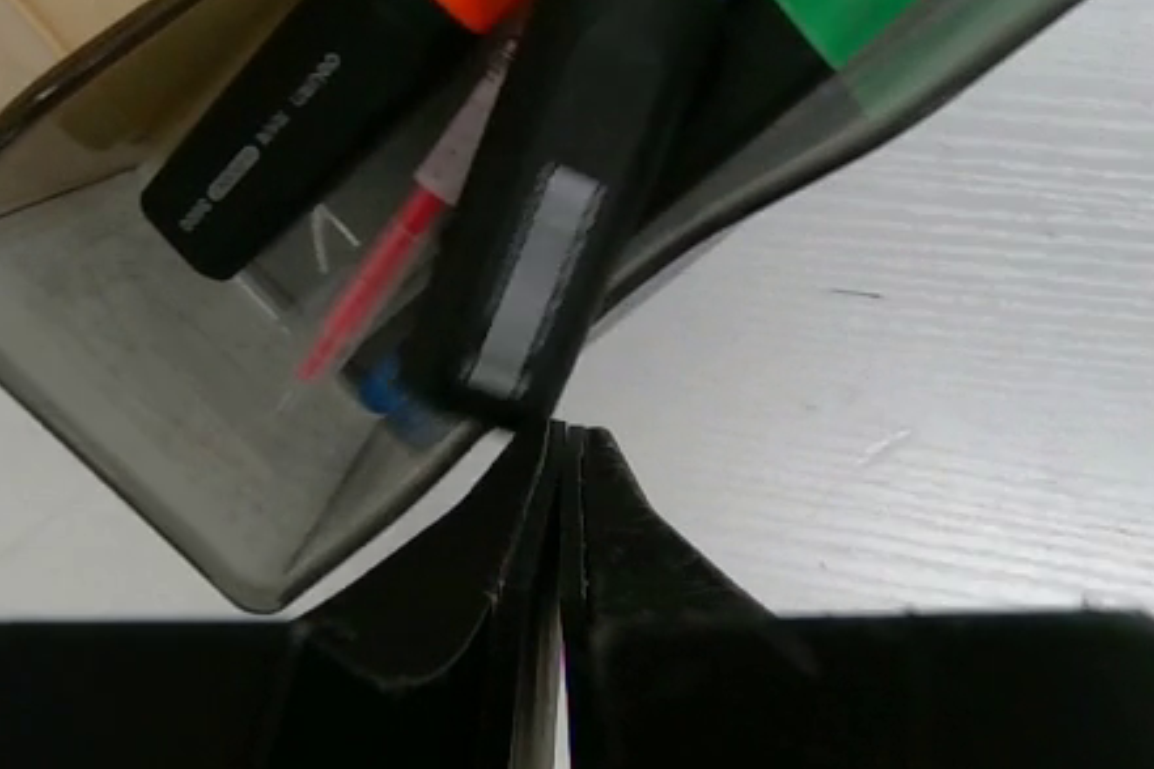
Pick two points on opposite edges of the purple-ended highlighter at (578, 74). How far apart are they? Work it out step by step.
Actual size ≈ 2.6 cm
Endpoints: (517, 50), (677, 114)
Apparent size = √((677 − 517)² + (114 − 50)²) = 172 px
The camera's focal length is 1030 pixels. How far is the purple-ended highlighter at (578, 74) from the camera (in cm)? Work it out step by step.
Depth = focal length × actual size / apparent size = 1030 × 2.6 / 172 = 15.6 cm
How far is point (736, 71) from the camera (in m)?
0.164
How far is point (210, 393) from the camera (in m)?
0.184
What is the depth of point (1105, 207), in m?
0.186
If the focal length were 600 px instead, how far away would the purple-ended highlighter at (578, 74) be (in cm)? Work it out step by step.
Depth = focal length × actual size / apparent size = 600 × 2.6 / 172 = 9.1 cm
